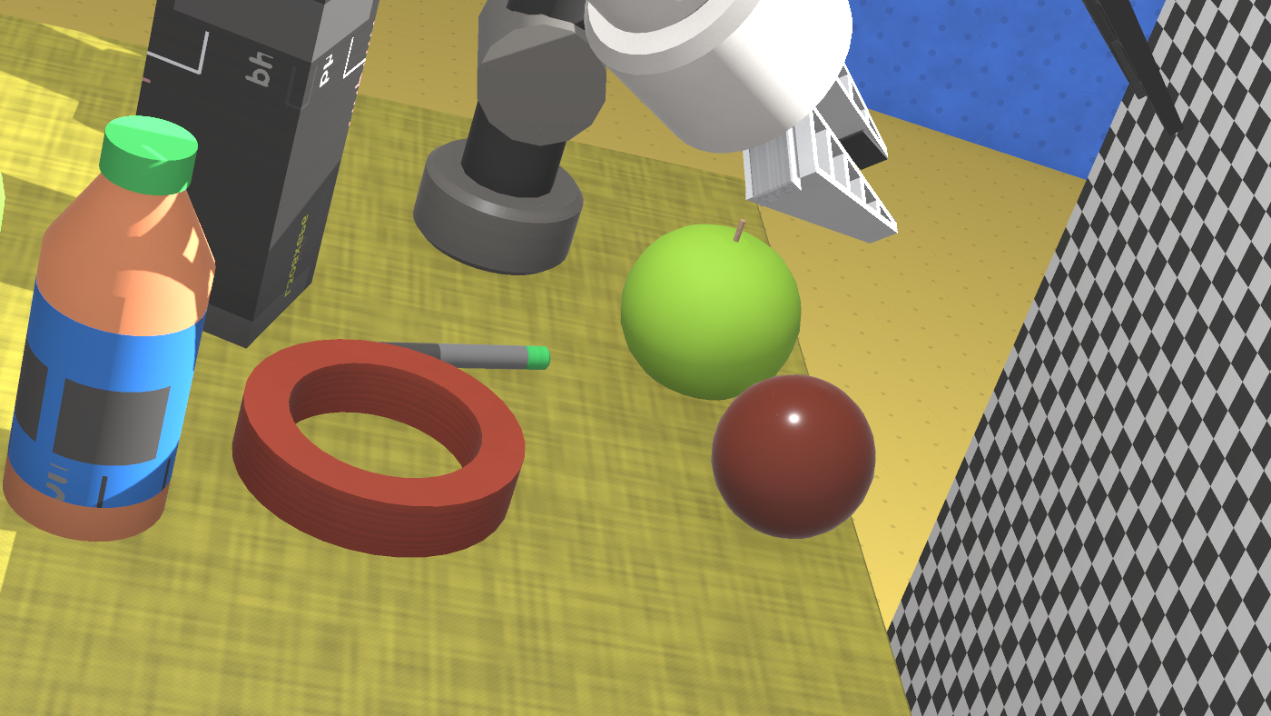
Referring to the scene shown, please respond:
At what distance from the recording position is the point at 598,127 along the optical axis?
9.463ft

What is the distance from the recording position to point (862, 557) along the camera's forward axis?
2.836 feet

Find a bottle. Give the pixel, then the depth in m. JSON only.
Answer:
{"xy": [112, 342], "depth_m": 0.690}

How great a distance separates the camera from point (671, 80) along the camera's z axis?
1.968 feet

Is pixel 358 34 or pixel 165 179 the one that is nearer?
pixel 165 179

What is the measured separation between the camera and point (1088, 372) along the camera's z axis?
1134 mm

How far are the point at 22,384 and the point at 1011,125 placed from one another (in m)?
2.647

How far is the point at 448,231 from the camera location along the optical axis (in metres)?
0.971

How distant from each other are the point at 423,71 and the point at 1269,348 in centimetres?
204.4

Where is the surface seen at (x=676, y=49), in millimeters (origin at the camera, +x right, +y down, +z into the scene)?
(12, -87, 593)

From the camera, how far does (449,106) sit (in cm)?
280.3

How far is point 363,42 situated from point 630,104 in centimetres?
214.1

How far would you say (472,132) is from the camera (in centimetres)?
97.4

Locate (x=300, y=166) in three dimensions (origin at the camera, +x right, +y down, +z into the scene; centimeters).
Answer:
(-13.4, -7.7, 83.9)

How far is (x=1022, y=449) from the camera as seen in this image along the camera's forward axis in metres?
1.199

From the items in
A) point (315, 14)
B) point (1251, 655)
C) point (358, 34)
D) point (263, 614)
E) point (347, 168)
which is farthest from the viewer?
point (347, 168)

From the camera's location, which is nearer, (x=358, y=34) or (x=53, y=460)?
(x=53, y=460)

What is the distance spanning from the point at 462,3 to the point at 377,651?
248.7cm
